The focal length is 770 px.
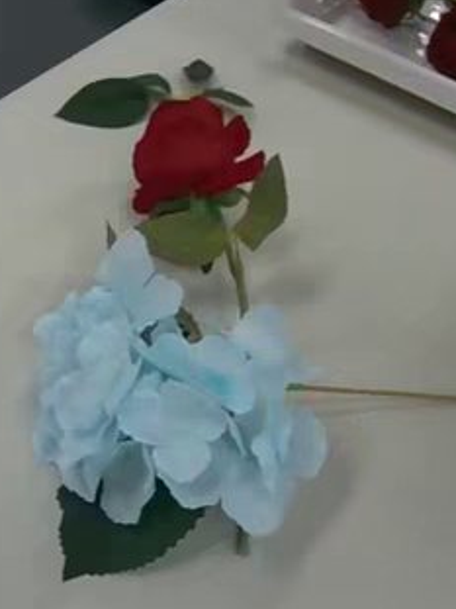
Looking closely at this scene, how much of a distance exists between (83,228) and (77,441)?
0.206 m

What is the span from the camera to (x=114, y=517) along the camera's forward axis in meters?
0.363

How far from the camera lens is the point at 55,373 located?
1.255 feet

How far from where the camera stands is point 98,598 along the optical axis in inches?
13.66

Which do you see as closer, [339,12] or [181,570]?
[181,570]

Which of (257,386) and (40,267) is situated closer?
(257,386)

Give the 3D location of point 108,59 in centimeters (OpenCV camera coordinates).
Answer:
(-10.3, -20.9, 67.5)

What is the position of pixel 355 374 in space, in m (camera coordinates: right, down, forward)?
(0.079, 0.044, 0.476)

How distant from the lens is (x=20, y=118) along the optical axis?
23.31 inches

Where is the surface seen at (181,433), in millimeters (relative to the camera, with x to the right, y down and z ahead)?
(-21, 57, 336)

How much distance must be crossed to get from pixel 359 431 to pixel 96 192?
25.1cm

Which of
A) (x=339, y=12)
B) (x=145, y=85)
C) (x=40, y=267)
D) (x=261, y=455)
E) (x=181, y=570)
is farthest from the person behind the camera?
(x=339, y=12)

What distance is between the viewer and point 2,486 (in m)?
0.378

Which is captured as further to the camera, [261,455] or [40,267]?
[40,267]

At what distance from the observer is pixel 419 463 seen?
43.8 cm

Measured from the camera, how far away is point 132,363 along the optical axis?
351 millimetres

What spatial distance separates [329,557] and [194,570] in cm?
7.1

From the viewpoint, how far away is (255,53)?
2.396 ft

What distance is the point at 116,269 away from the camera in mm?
385

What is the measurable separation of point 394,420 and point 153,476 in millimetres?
173

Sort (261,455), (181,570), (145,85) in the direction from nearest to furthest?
1. (261,455)
2. (181,570)
3. (145,85)

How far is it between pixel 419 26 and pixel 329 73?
14.0 cm

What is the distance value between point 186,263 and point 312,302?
0.087 meters
